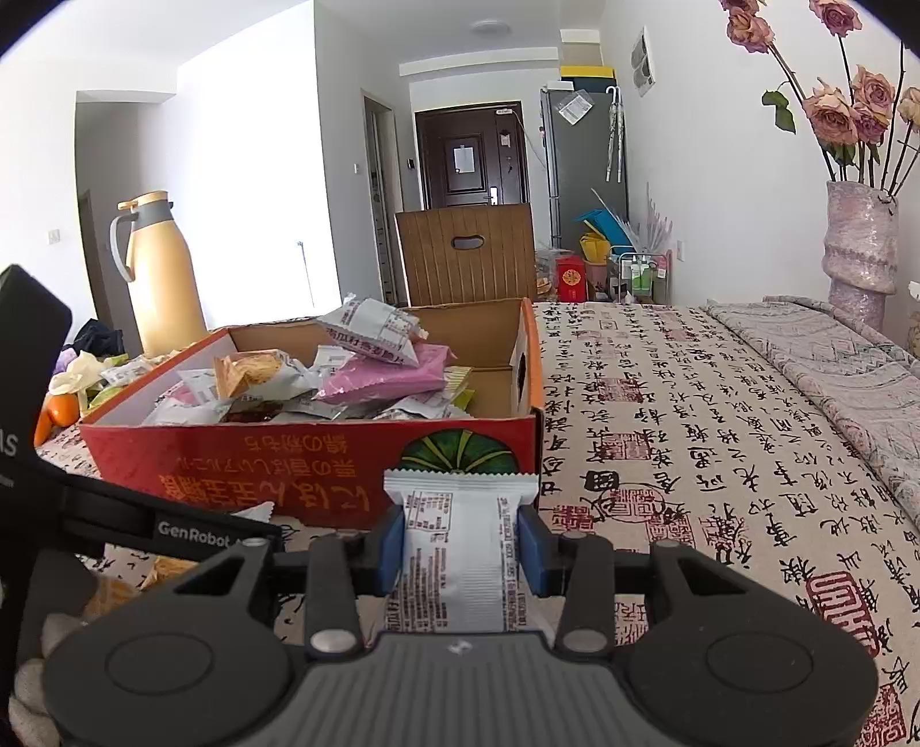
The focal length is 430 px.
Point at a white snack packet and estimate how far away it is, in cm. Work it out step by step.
Pixel: (368, 328)
Endpoints: (363, 354), (381, 302)
Span in pixels = √((381 - 363)² + (354 - 302)²) = 55 px
Actual span ≈ 3.1 cm
Distance from the camera = focal length × actual span / span in pixels = 430 × 3.1 / 55 = 24.2 cm
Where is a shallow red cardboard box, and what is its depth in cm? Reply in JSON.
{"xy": [321, 473], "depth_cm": 20.0}
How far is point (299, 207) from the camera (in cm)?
245.8
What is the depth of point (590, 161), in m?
2.432
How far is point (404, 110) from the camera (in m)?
3.641
